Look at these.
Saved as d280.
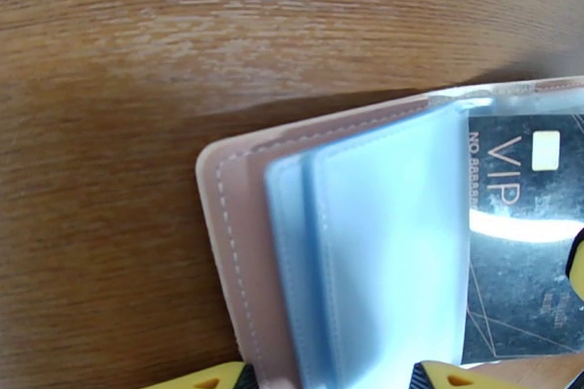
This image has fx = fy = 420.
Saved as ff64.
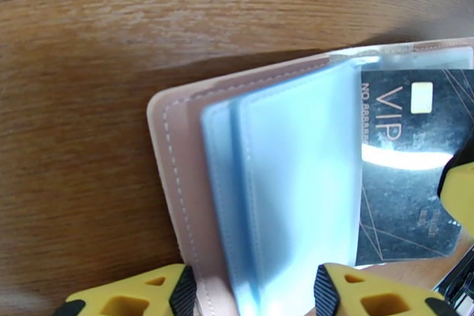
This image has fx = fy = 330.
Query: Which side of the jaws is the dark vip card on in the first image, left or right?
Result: right
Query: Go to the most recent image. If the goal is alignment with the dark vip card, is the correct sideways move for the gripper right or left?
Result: right
